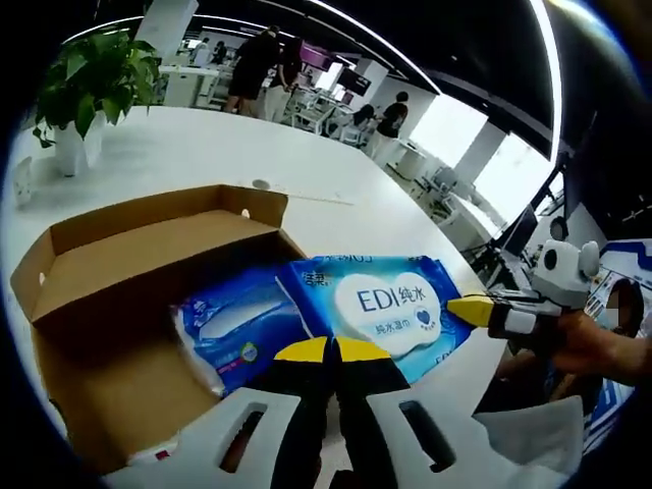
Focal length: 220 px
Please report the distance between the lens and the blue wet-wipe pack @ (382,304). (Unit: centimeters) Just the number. 14.8
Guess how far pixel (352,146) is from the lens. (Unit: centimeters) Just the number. 338.2
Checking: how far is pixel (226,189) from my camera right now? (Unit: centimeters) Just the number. 29.0
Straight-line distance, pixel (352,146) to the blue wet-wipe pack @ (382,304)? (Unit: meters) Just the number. 3.659
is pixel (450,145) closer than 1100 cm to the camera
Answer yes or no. yes
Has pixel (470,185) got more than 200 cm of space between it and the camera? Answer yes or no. yes
